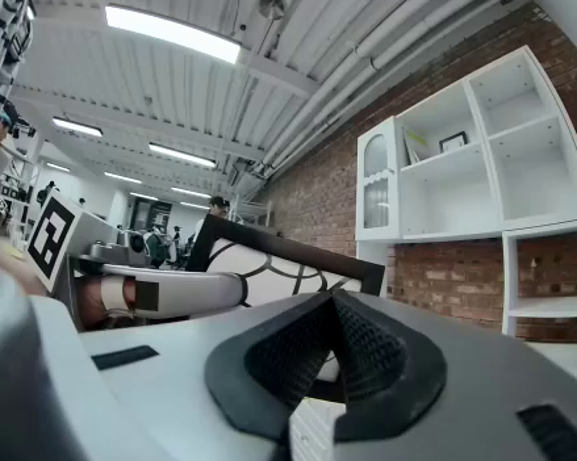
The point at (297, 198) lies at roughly 259.9 cm from the camera.
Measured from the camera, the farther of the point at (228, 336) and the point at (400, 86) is the point at (400, 86).
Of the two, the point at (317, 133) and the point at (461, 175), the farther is the point at (317, 133).
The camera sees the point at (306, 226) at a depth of 226.1 cm.
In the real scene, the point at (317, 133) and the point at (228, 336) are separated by 223.0 cm, point to point.
